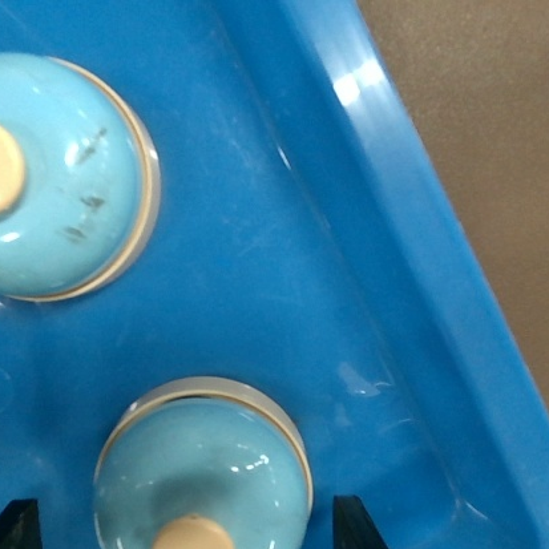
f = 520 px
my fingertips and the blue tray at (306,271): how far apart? 8.4 centimetres
